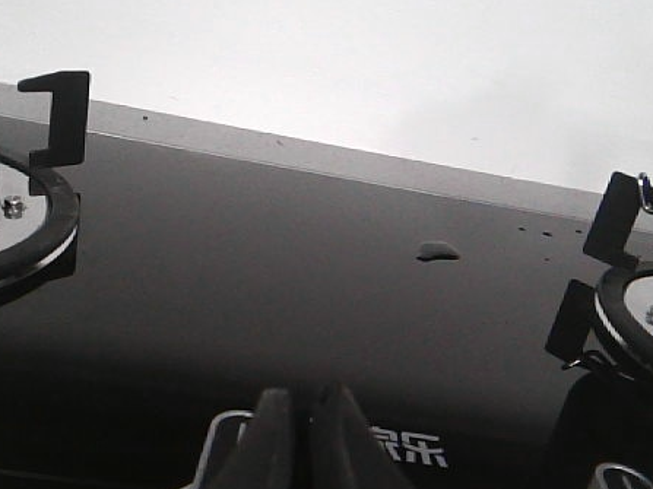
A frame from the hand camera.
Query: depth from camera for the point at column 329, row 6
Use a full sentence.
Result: The camera sees the point at column 329, row 6 at a depth of 53.1 centimetres.
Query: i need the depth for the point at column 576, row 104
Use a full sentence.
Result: From where the picture was taken, the point at column 576, row 104 is about 57.5 centimetres away.
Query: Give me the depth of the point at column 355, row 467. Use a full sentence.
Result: In this image, the depth of the point at column 355, row 467 is roughly 8.7 centimetres.
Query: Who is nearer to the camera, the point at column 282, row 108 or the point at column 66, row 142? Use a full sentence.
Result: Comparing how far the point at column 282, row 108 and the point at column 66, row 142 are from the camera, the nearer is the point at column 66, row 142.
